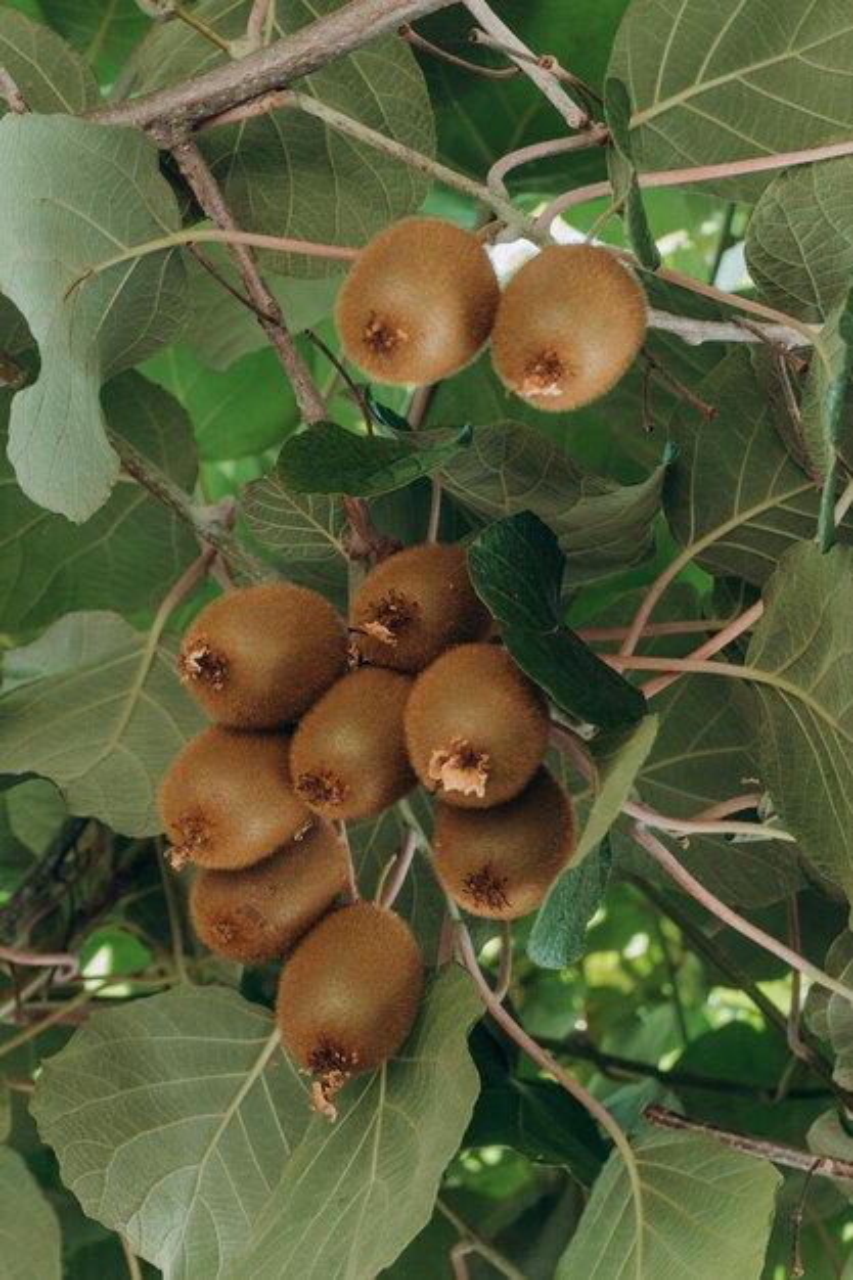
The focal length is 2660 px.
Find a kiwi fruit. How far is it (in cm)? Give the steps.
Location: (348, 994)
Opposite edges: (316, 1103), (381, 906)
Apparent size = sqrt((381 - 316)^2 + (1103 - 906)^2) = 207 px
Physical size: about 6.7 cm
Distance from the camera = focal length * physical size / apparent size = 2660 * 6.7 / 207 = 86.1 cm
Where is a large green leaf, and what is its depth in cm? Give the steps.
Location: (737, 481)
Opposite edges: (719, 364), (753, 581)
Apparent size = sqrt((753 - 719)^2 + (581 - 364)^2) = 220 px
Physical size: about 7.7 cm
Distance from the camera = focal length * physical size / apparent size = 2660 * 7.7 / 220 = 93.1 cm
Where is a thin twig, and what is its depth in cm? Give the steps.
Location: (252, 281)
Opposite edges: (183, 142), (322, 420)
Apparent size = sqrt((322 - 183)^2 + (420 - 142)^2) = 311 px
Physical size: about 10.7 cm
Distance from the camera = focal length * physical size / apparent size = 2660 * 10.7 / 311 = 91.5 cm
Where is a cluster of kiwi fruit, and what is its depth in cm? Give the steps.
Location: (344, 765)
Opposite edges: (316, 1101), (397, 553)
Apparent size = sqrt((397 - 316)^2 + (1101 - 553)^2) = 554 px
Physical size: about 17.7 cm
Distance from the camera = focal length * physical size / apparent size = 2660 * 17.7 / 554 = 85.0 cm
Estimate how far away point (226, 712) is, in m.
0.85
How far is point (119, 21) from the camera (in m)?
1.14
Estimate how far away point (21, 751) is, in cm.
101.1
